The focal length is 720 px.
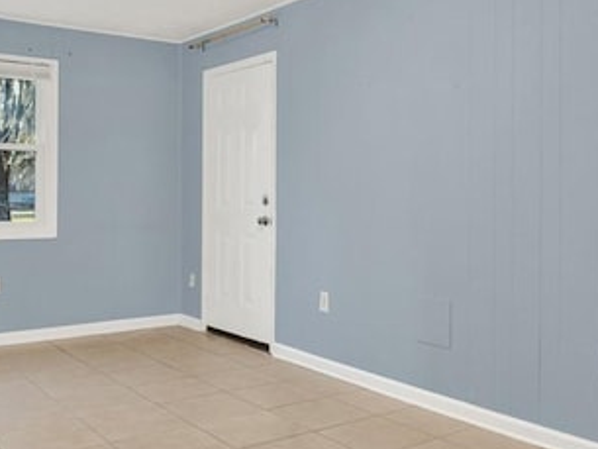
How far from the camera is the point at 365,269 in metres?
4.10

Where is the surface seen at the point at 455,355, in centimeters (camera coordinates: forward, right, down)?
(352, 77, 64)

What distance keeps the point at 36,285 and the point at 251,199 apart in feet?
5.68

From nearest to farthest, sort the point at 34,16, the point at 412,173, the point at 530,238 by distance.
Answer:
the point at 530,238 < the point at 412,173 < the point at 34,16

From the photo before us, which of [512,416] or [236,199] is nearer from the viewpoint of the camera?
[512,416]

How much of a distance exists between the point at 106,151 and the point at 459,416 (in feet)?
11.5

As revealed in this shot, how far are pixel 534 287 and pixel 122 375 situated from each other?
2.53 metres

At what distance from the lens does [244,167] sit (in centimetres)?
524

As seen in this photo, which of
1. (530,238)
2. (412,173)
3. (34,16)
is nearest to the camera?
(530,238)

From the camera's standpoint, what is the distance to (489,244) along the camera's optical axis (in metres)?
3.35

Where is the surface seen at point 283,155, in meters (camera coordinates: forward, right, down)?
(4.80, -0.10, -0.46)

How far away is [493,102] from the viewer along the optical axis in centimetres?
331

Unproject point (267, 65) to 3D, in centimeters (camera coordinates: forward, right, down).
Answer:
(494, -21, -110)

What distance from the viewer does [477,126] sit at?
339 centimetres

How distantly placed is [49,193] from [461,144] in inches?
131

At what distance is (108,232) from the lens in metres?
5.71

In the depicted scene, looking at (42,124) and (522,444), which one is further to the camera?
(42,124)

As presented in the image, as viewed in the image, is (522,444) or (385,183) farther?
(385,183)

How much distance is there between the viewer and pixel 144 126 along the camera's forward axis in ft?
19.2

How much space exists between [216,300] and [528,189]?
3.04m

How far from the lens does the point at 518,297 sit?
3.21m

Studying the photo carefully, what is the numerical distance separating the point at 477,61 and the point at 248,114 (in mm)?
2168

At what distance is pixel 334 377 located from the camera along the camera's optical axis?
433 centimetres
